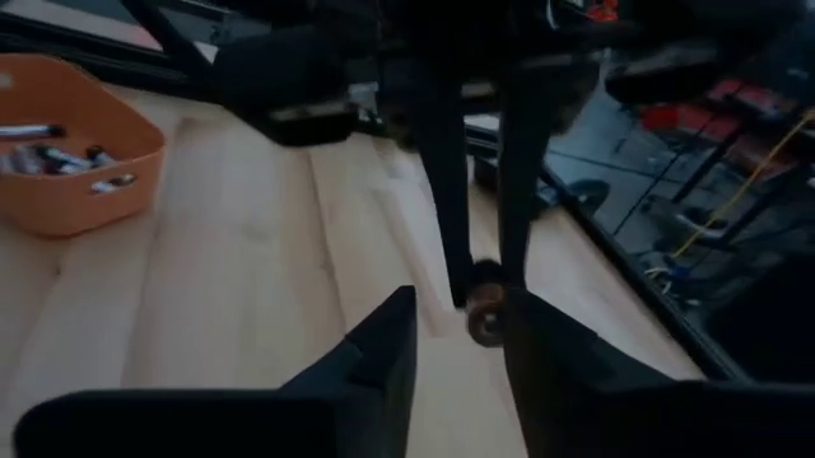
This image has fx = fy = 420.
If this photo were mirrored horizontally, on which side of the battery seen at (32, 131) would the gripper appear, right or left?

left

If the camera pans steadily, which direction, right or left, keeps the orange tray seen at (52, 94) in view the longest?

left

